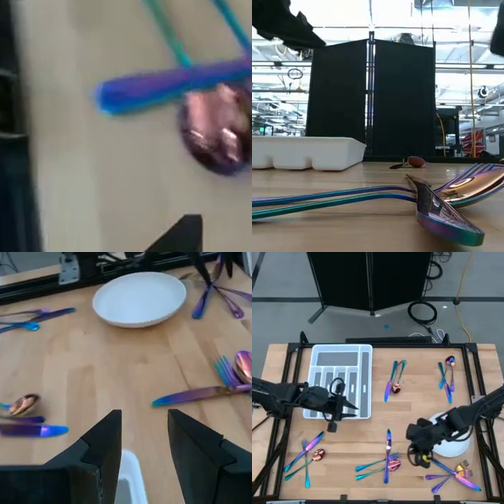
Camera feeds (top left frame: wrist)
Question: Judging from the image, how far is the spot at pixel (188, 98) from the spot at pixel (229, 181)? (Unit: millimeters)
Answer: 50 mm

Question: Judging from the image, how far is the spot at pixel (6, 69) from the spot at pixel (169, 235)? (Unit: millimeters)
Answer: 276 mm

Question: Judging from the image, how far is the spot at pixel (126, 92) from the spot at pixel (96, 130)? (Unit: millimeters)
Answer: 32 mm

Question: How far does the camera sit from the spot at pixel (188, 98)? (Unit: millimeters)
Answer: Looks like 252 mm.

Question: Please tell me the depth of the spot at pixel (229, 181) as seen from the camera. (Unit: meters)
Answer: Somewhere near 0.245 m.

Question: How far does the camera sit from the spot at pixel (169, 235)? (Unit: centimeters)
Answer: Looks like 8.9 cm.

